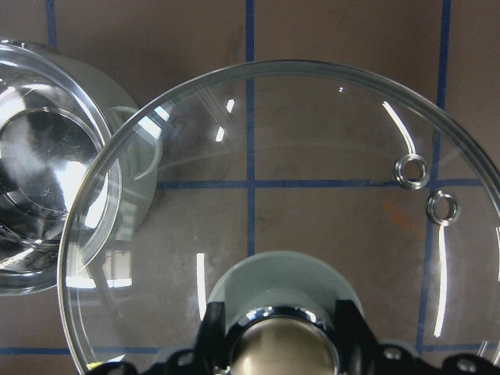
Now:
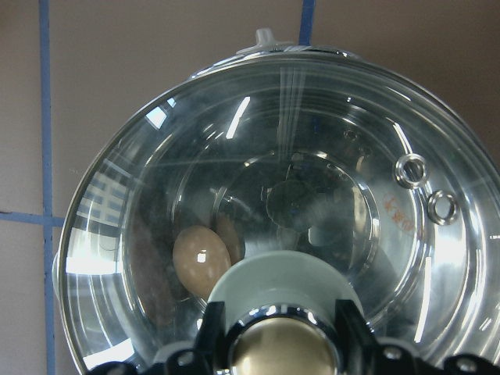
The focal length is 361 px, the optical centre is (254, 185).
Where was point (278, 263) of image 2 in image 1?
moved
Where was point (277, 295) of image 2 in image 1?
moved
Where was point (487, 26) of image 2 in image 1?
[166, 18]
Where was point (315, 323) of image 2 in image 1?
moved
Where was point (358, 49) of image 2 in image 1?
[87, 39]
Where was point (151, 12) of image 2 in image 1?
out of view
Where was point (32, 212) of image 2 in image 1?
out of view
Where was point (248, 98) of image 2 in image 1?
out of view
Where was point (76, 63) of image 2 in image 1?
out of view
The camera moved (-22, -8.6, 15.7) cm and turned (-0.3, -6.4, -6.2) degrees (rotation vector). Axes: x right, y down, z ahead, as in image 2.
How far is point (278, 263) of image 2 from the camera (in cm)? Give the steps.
In image 1: it moved, so can't triangulate
Depth ≈ 15.9 cm
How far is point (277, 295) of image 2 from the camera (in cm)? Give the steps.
In image 1: it moved, so can't triangulate
Depth ≈ 14.7 cm
